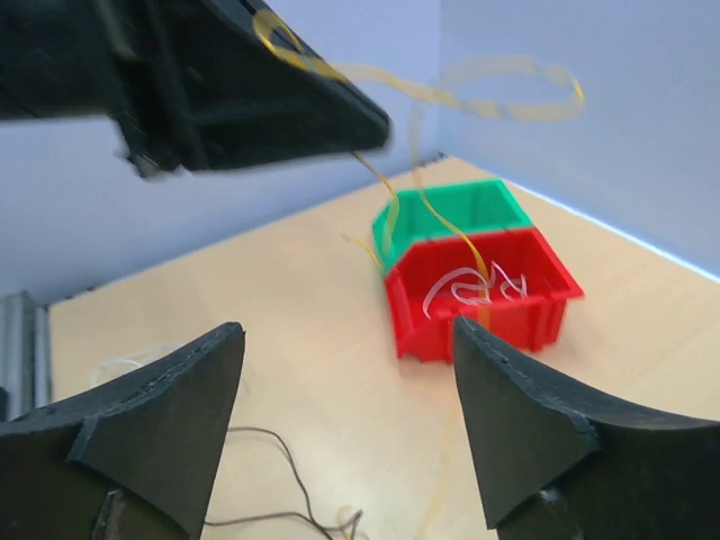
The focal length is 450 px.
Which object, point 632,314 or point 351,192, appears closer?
point 632,314

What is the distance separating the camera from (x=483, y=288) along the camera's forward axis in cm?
52.6

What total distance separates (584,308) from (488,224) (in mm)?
170

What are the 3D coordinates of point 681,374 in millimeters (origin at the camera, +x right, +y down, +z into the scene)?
(307, 97, 423)

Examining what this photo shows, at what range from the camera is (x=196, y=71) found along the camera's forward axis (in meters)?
0.174

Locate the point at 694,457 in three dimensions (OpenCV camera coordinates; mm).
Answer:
(34, 19, 45)

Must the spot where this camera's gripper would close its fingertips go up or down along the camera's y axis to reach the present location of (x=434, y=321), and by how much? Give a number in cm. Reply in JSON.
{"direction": "down", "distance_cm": 2.5}

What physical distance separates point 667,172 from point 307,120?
0.526 m

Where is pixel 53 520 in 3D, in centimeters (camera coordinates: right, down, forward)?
(-4.4, 3.5, 6.2)

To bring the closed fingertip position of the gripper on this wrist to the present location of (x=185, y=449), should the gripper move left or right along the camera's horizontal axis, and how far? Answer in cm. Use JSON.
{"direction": "left", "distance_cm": 3.5}

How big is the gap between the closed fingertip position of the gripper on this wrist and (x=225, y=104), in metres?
0.107

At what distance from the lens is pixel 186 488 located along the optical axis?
0.102m

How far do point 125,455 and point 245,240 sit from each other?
2.053 ft

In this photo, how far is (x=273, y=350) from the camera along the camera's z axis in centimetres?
49.5

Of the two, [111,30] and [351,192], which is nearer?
[111,30]

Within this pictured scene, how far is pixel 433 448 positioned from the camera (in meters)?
0.386

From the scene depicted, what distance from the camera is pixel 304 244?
0.655 meters

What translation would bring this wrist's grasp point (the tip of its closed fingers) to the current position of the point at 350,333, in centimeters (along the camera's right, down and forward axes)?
(-0.8, 4.9, 35.6)

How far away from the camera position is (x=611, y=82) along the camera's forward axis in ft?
1.795

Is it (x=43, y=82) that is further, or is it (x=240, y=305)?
(x=240, y=305)

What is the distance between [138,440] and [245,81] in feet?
0.475

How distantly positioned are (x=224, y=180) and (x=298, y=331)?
306mm

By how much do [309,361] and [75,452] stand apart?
419 millimetres

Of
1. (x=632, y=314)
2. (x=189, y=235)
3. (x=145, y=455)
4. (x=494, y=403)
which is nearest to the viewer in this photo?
(x=145, y=455)

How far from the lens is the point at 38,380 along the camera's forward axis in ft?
1.603

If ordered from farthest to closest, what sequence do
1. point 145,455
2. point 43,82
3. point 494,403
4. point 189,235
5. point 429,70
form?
point 429,70 → point 189,235 → point 43,82 → point 494,403 → point 145,455

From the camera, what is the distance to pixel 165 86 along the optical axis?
171 millimetres
